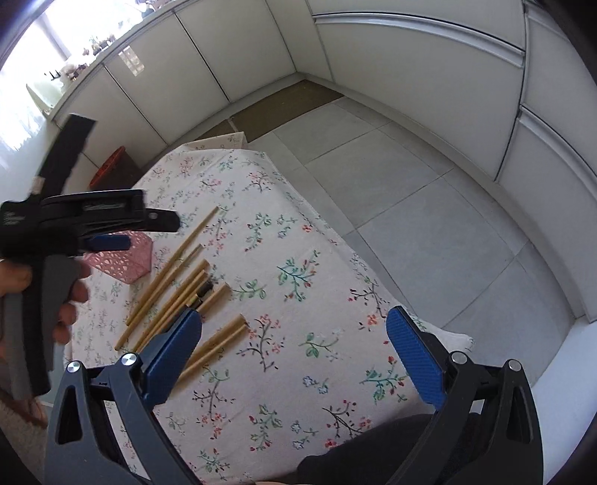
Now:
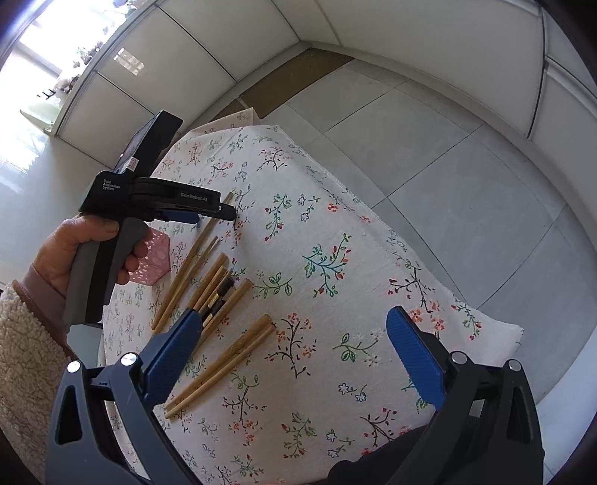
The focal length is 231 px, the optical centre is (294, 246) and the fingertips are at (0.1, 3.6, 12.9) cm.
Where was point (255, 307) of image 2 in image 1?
[231, 308]
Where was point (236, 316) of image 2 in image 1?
[212, 315]
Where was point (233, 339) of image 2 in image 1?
[208, 336]
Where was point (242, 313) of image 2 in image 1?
[218, 313]
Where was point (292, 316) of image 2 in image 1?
[264, 316]
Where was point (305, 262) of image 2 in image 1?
[279, 271]
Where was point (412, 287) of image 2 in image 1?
[369, 296]
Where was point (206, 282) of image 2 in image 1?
[186, 284]
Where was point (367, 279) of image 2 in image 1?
[331, 288]
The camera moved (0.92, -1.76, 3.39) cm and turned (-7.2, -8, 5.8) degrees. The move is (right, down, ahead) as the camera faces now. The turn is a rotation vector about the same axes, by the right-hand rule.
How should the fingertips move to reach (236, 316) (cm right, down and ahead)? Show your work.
Match in image 1: (212, 315)
Lens distortion: too large to triangulate
Estimated depth ≈ 22.2 cm
Right of the camera ≈ -6.0 cm
Down from the camera ≈ 7.1 cm
From the fingertips = (right, down, depth) - fingertips = (-6.0, 7.1, 22.2) - (0.1, 3.6, 12.9) = (-6.1, 3.5, 9.3) cm
Between the fingers? no
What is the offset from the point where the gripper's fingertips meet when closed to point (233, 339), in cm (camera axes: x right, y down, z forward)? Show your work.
Match in image 1: (208, 336)
Lens distortion: too large to triangulate
Estimated depth ≈ 21.3 cm
Right of the camera ≈ -6.2 cm
Down from the camera ≈ 9.4 cm
From the fingertips = (right, down, depth) - fingertips = (-6.2, 9.4, 21.3) - (0.1, 3.6, 12.9) = (-6.3, 5.8, 8.4) cm
Between the fingers? no
